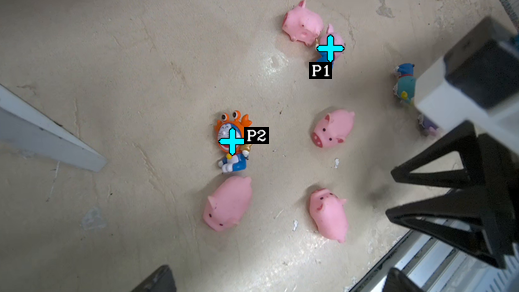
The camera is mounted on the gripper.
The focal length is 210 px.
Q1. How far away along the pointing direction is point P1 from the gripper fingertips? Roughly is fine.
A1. ~21cm

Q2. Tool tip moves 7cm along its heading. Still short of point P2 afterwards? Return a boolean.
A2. true

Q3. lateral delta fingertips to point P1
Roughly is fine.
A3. right 6cm

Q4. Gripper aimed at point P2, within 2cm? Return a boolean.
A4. false

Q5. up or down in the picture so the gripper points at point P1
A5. up

